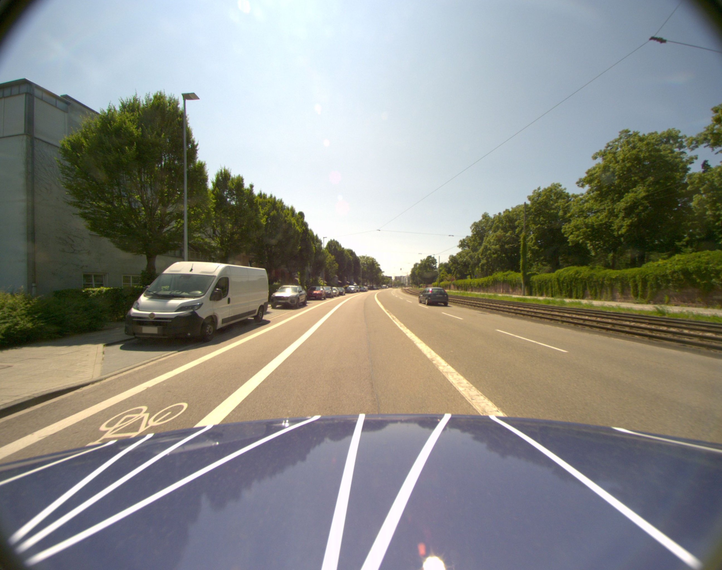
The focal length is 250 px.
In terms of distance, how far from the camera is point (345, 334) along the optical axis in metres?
8.88

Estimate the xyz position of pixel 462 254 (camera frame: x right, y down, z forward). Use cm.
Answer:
(2800, -934, 7094)

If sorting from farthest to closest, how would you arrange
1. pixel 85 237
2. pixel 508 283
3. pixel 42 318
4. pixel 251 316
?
pixel 508 283 → pixel 85 237 → pixel 251 316 → pixel 42 318

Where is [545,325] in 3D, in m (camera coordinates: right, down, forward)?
(6.98, 1.42, 9.65)

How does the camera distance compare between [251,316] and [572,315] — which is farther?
[572,315]

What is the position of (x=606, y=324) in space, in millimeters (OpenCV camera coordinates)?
(8676, 1316, 8996)

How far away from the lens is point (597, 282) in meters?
22.1

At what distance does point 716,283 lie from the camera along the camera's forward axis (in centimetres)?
1420

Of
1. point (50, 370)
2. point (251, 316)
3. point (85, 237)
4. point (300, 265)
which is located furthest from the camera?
point (300, 265)

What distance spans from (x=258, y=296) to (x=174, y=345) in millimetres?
4110

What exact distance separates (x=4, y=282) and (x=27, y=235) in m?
2.60

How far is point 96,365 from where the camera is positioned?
5448 mm

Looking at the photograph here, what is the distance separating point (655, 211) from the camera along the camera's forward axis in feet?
71.6

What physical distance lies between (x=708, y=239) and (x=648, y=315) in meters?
25.6

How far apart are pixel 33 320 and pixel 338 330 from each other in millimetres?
8273

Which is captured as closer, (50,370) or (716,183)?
(50,370)

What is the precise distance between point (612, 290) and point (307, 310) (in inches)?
967

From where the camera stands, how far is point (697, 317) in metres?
10.6

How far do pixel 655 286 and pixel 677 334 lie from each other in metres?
13.6

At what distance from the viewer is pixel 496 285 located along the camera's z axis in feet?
141

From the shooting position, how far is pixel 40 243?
478 inches

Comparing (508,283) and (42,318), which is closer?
(42,318)

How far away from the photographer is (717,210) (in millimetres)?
17340
